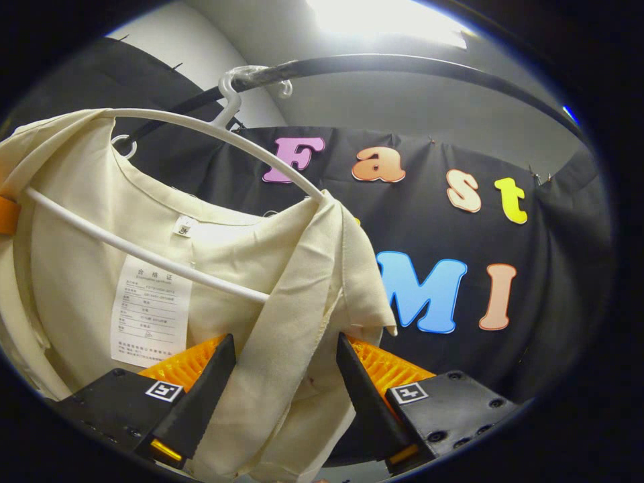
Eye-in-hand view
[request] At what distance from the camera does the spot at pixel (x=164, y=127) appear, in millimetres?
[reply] 899 mm.
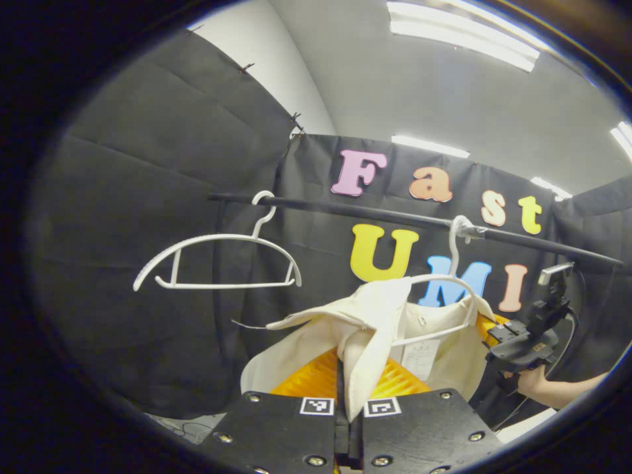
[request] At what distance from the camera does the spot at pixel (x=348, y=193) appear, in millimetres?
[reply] 1034 mm.
